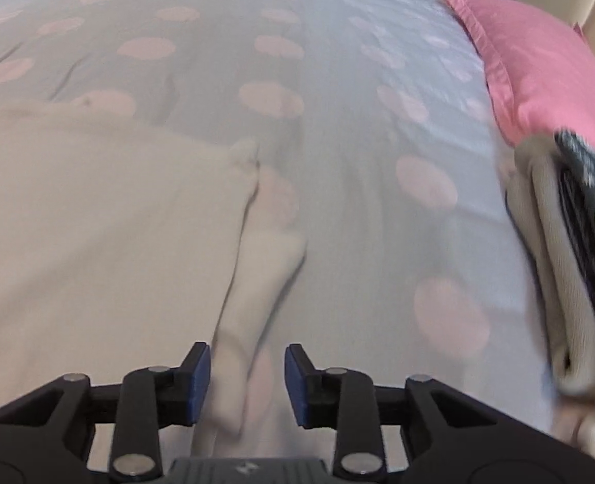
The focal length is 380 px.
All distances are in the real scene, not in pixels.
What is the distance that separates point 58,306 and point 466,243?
0.335 m

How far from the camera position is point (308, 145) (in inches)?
14.28

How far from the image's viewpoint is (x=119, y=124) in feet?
1.038

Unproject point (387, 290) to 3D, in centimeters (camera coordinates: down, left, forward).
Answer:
(3.5, -6.6, 27.9)

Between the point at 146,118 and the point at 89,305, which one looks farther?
the point at 146,118

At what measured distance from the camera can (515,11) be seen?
0.735 metres

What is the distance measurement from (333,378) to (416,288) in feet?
0.684

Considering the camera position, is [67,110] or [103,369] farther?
[67,110]

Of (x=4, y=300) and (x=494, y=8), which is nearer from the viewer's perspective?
(x=4, y=300)

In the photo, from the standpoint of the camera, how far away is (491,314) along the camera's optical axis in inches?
11.54

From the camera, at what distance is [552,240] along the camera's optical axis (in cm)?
31.3

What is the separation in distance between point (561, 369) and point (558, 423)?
0.049m

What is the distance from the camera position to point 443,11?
37.64 inches

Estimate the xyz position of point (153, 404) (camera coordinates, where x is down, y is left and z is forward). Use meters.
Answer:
(0.035, 0.030, 0.074)

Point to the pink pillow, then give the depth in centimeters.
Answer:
(550, 66), 57.1 centimeters

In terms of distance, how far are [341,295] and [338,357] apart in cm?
4.7

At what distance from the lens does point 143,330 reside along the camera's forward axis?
210 mm

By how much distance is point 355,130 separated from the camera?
40.0 cm
